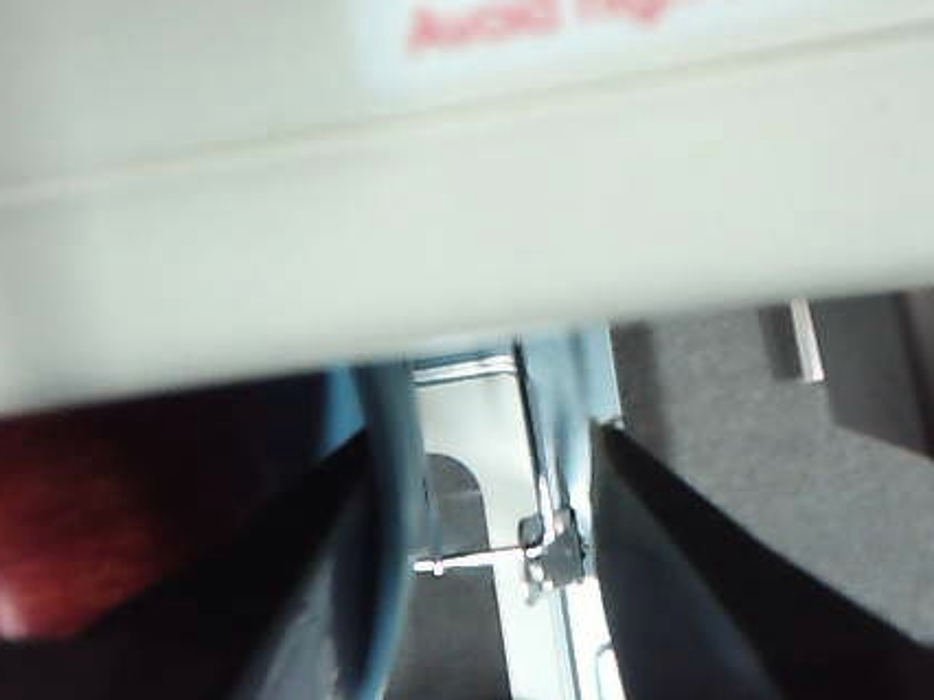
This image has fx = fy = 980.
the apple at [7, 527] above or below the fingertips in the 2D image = Below
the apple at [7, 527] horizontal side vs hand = Left
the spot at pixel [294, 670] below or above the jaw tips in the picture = Below
